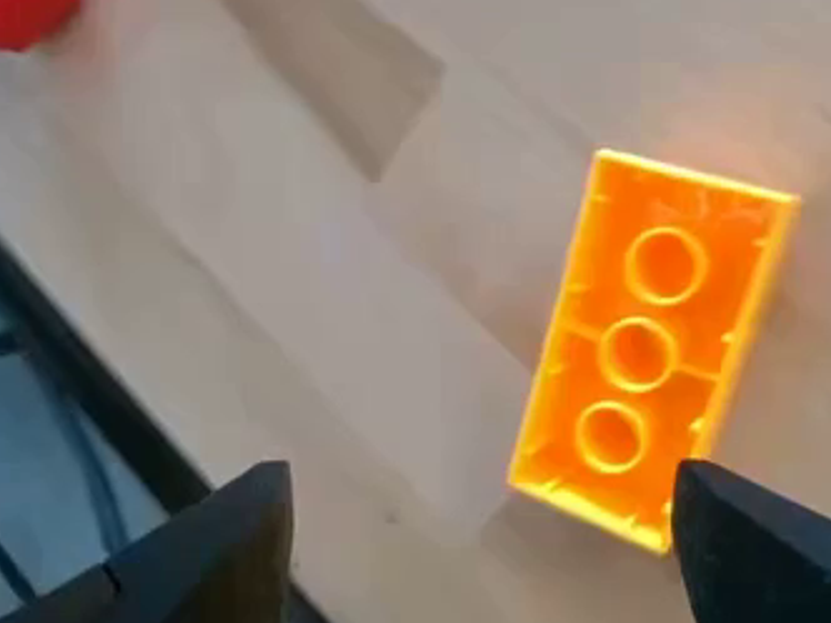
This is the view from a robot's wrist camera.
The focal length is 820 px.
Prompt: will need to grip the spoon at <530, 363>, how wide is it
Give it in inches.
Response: I can't tell, because I don't see any spoon.

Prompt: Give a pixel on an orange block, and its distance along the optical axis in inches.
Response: <649, 349>, 5.5 in

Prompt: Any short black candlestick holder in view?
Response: no

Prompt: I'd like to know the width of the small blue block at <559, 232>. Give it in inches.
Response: I don't see the small blue block anywhere in the frame.

